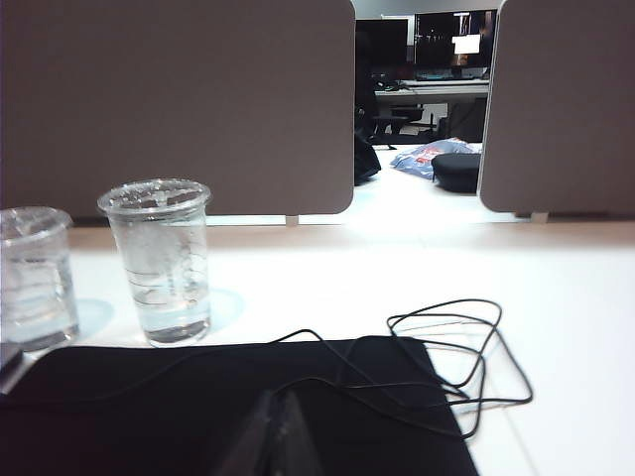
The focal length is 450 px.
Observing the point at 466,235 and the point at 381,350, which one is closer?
the point at 381,350

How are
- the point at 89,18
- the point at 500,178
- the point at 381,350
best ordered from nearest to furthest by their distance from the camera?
the point at 381,350 < the point at 89,18 < the point at 500,178

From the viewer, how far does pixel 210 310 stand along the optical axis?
50.4 centimetres

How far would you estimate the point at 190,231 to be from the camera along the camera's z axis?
16.06 inches

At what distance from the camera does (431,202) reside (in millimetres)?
866

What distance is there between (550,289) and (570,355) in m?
0.134

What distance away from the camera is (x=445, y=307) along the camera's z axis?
49.7 cm

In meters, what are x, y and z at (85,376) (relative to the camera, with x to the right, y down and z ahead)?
(-0.205, 0.121, 0.392)

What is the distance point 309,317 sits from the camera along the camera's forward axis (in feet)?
1.592

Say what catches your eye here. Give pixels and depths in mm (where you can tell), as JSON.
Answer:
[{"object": "looped cable", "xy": [446, 347]}, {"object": "black mat", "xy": [229, 407], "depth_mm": 354}]

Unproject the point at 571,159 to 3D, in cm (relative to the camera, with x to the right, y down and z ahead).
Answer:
(38.3, -11.9, 69.9)

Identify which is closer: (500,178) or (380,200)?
(500,178)

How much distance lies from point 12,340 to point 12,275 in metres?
0.071

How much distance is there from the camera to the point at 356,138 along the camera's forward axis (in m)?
0.972

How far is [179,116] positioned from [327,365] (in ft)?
1.516

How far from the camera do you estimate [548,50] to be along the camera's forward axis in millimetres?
636

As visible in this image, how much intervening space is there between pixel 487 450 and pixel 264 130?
525 mm

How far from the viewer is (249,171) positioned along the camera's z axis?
0.714 meters
